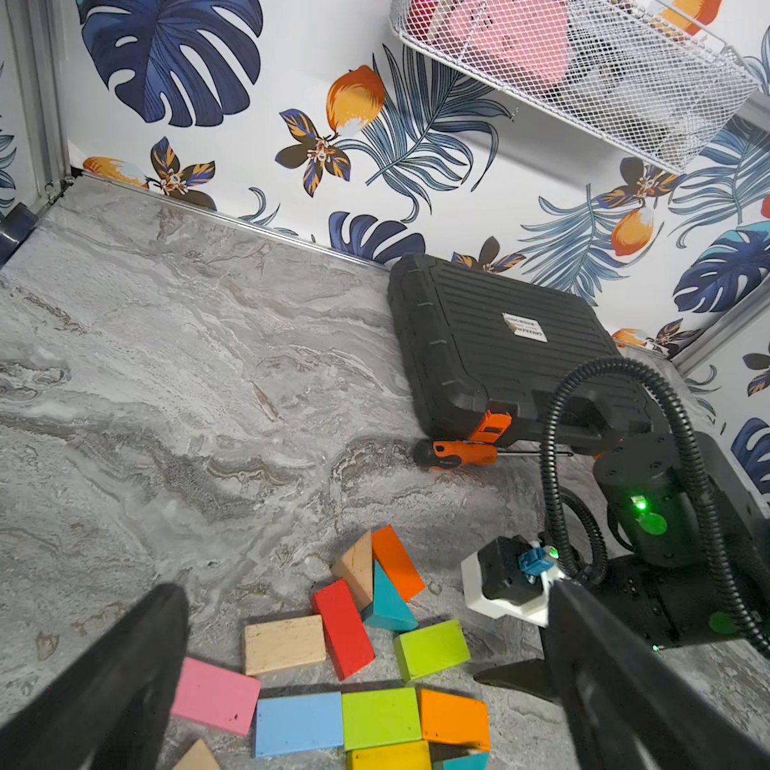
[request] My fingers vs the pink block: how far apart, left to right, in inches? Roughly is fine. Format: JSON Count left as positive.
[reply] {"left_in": 4}
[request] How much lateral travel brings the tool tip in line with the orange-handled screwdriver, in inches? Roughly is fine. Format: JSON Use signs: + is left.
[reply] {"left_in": -4}
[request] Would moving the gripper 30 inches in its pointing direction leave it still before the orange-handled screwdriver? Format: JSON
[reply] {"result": false}
